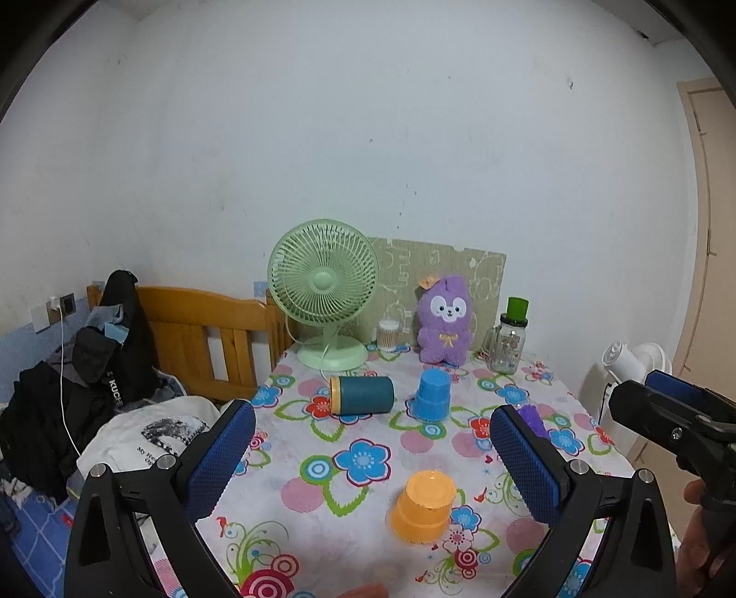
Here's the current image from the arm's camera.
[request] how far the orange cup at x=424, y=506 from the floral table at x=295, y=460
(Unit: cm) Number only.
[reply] 21.6
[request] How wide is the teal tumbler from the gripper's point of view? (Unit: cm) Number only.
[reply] 7.1
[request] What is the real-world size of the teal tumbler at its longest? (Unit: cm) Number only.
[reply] 11.4
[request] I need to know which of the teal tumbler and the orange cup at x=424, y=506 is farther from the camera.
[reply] teal tumbler
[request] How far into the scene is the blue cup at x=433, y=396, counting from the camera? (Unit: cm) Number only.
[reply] 45.6
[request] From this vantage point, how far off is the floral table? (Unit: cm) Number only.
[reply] 36.7
